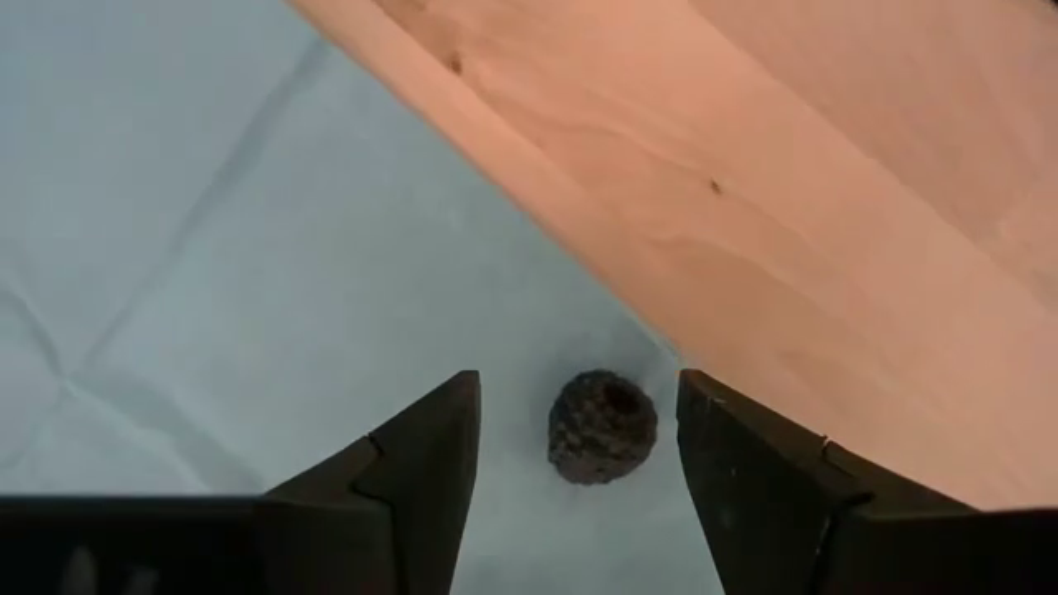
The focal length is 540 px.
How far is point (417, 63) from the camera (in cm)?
13.1
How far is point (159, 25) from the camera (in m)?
0.140
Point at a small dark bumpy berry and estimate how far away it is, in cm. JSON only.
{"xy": [602, 425], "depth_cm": 11.4}
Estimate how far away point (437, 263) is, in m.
0.131
